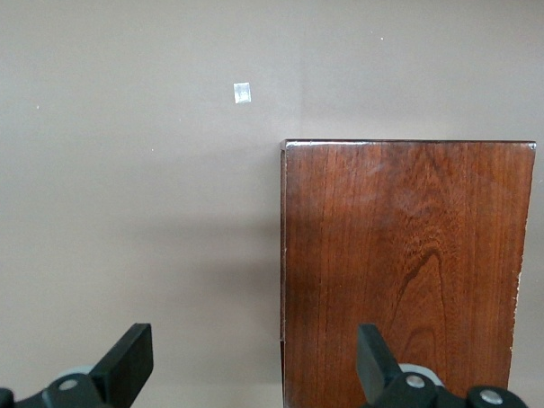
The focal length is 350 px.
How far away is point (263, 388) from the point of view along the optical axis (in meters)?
0.615

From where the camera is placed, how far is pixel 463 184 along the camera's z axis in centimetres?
35.3

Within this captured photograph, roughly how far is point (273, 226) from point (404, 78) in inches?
12.17

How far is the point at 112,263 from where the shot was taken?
574mm

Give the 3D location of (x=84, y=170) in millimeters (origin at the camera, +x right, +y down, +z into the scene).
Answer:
(-296, -53, 549)

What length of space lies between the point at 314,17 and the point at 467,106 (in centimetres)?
27.8

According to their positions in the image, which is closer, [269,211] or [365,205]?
[365,205]

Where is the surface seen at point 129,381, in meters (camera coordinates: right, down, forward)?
(-0.054, 0.067, 0.130)

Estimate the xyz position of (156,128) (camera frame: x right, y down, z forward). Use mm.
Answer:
(-179, -118, 541)

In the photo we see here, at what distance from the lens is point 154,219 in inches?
22.18

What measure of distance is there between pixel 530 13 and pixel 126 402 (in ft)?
2.305

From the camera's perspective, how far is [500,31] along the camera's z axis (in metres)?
0.529

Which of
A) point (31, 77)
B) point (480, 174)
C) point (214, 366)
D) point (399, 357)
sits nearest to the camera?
point (480, 174)

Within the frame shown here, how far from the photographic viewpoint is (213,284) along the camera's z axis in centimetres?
58.2

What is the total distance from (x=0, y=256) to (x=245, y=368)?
448 mm

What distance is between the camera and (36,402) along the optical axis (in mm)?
106

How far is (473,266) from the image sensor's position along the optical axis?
1.206ft

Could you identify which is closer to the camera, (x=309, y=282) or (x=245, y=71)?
(x=309, y=282)

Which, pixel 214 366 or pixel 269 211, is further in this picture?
pixel 214 366

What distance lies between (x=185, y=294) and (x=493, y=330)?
0.440 metres

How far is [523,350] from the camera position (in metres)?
0.616

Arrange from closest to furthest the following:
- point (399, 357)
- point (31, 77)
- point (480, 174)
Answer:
1. point (480, 174)
2. point (399, 357)
3. point (31, 77)

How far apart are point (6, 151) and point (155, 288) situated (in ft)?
1.027
